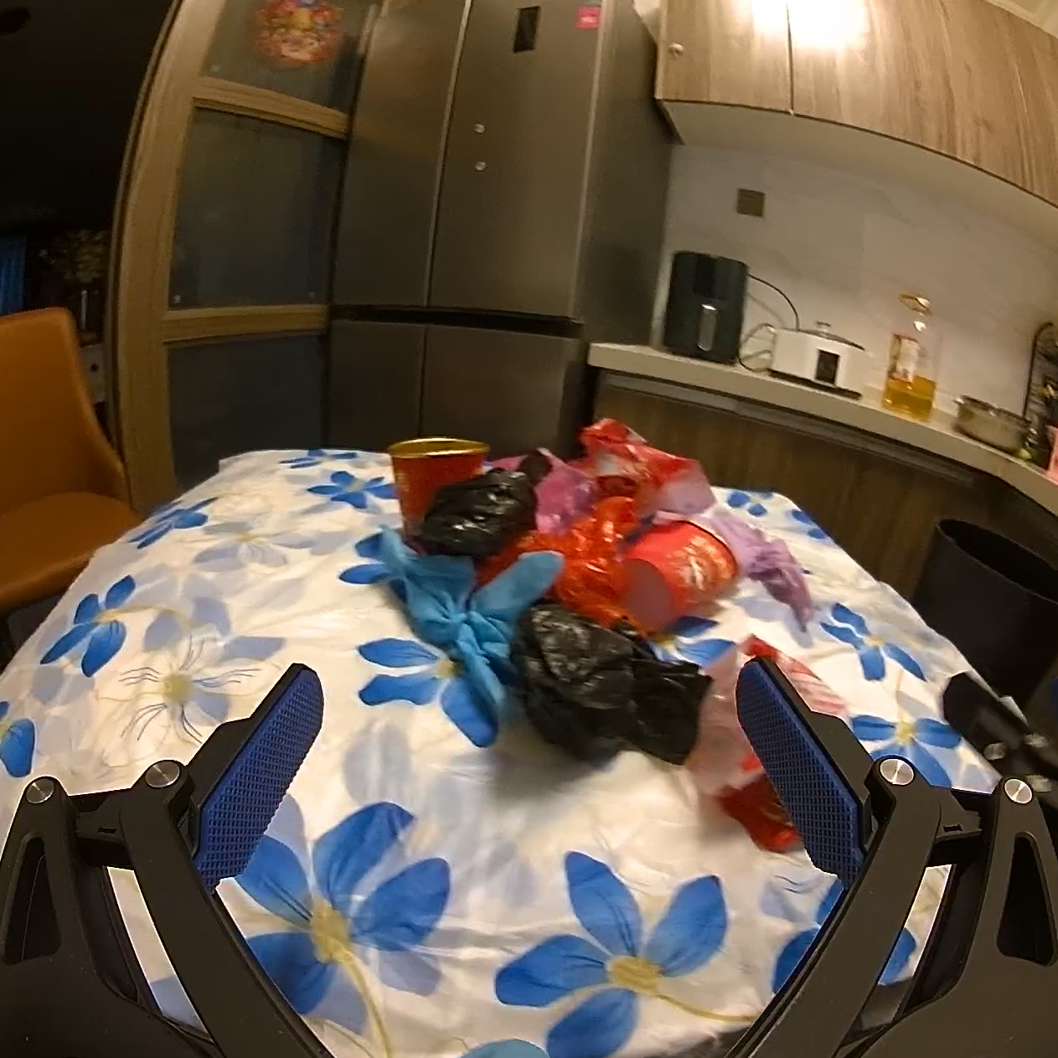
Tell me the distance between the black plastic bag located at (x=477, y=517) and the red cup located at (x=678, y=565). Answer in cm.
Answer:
13.1
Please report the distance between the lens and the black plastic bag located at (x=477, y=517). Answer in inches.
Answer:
11.6
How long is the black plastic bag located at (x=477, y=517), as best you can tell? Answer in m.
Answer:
0.076
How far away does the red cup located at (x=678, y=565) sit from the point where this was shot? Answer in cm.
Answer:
31.9
